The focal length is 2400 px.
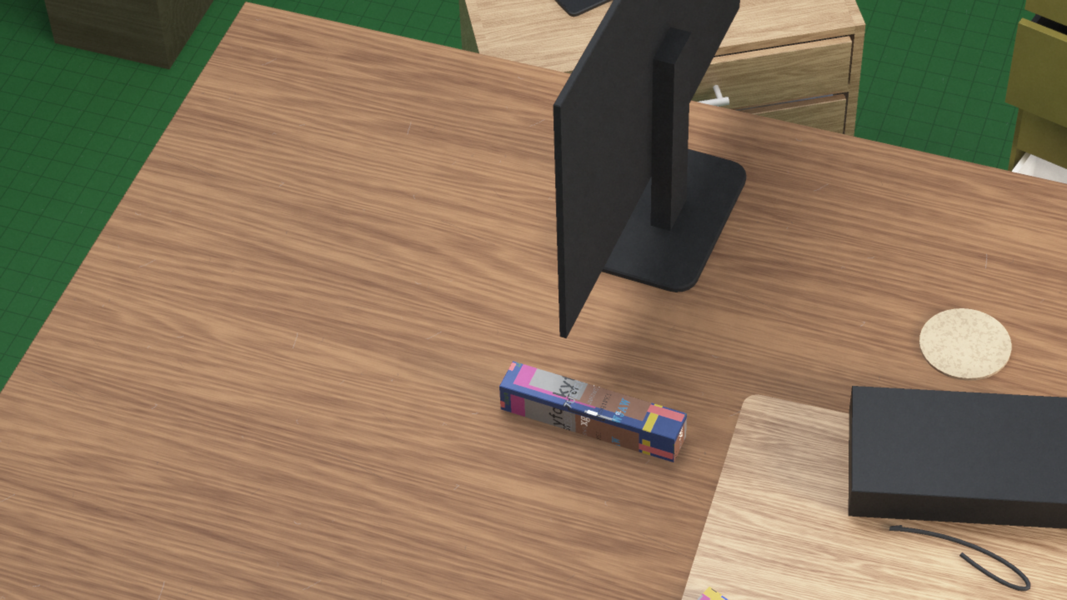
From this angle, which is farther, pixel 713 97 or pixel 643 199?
pixel 713 97

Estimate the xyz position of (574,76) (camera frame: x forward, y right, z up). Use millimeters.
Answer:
(2383, 41, 223)

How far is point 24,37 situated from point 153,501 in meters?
1.761

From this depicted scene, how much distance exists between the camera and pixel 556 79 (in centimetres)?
301.9

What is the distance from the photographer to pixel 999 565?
251.8 centimetres

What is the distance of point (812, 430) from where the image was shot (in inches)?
104.02

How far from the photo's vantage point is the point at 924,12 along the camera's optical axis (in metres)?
4.139

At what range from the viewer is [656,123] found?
270.6 cm

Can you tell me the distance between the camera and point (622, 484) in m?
2.602

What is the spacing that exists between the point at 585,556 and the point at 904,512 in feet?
1.123

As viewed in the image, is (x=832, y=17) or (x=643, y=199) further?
(x=832, y=17)

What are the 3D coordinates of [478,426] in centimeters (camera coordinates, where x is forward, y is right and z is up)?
(266.0, -6.1, -14.0)

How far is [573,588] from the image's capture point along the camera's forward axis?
8.250ft

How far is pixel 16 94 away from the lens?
160.11 inches

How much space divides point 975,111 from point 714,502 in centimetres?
159.0

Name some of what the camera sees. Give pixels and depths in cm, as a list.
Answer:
- monitor (639, 152): 269.9 cm

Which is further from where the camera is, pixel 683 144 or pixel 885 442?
pixel 683 144

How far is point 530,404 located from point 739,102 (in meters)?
0.852
